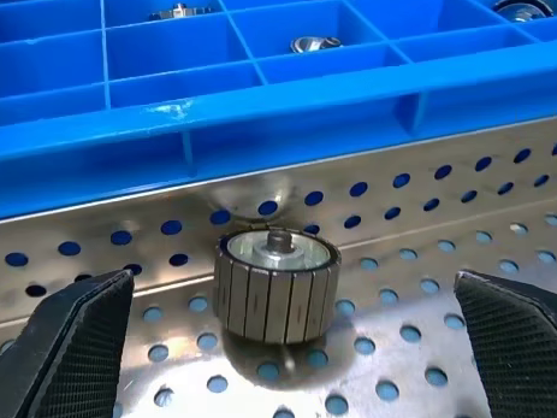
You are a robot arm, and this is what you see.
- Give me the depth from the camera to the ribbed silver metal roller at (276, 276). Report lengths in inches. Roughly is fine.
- 5in
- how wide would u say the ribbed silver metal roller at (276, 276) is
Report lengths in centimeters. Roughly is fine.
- 3cm
